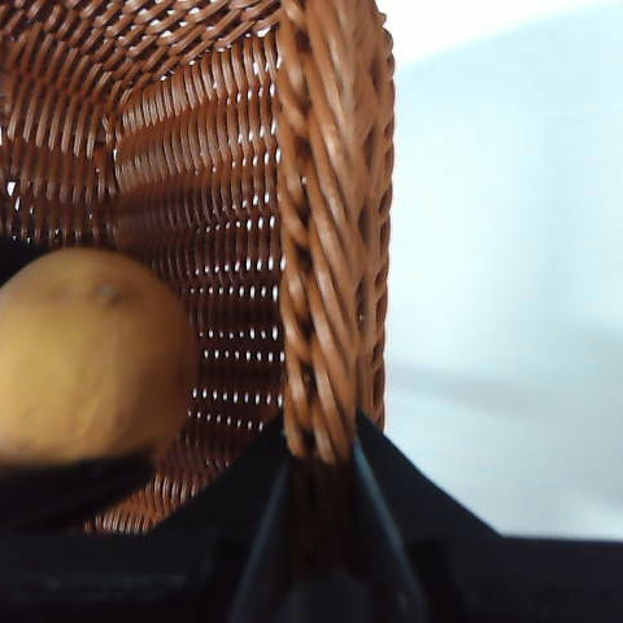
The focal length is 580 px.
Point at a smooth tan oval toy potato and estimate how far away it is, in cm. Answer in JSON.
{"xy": [78, 362], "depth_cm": 15.1}
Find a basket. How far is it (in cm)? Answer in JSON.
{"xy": [204, 139], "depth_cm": 21.3}
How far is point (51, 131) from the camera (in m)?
0.238
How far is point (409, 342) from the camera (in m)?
0.303
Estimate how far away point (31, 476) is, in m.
0.142
